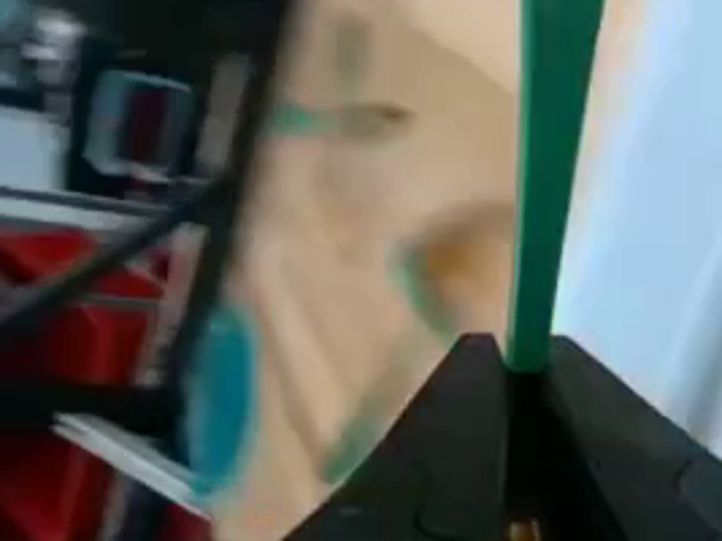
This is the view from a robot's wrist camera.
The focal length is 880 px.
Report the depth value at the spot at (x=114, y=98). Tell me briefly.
It's about 2537 mm away.
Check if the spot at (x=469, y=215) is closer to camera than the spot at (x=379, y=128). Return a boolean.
true
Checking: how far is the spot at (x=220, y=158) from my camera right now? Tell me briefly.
Looks like 723 mm.
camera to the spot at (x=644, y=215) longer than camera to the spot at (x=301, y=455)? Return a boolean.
false
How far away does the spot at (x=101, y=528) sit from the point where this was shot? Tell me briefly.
It's roughly 1877 mm from the lens.
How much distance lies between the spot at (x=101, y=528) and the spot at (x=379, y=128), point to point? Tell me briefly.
They're about 1611 mm apart.
